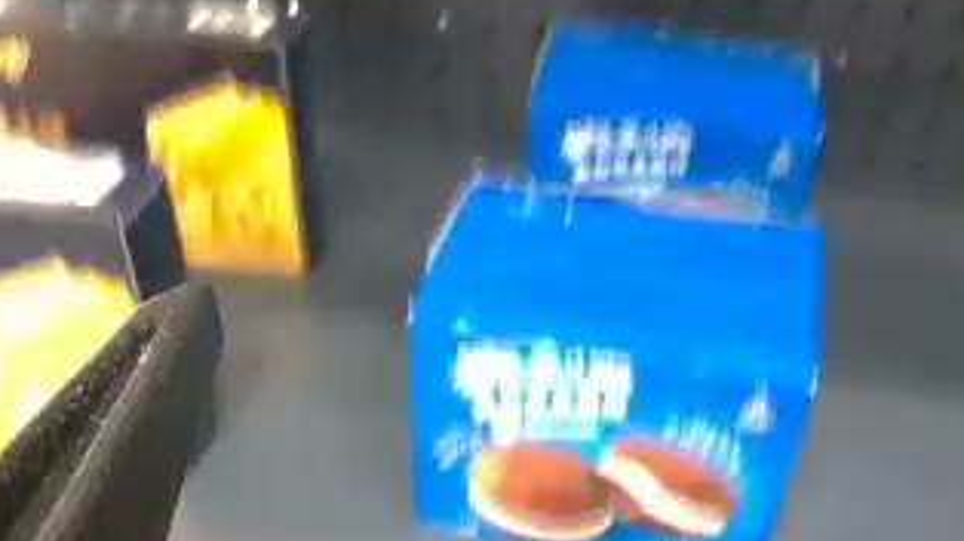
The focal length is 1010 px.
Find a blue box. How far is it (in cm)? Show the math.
Location: (615, 321)
Opposite edges: (413, 358), (809, 409)
Apparent size = sqrt((809 - 413)^2 + (409 - 358)^2) = 399 px
Actual size: about 10.8 cm
Distance from the camera = focal length * actual size / apparent size = 1010 * 10.8 / 399 = 27.3 cm
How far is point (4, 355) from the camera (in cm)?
30.5
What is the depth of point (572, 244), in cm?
29.5
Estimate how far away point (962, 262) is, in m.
0.455
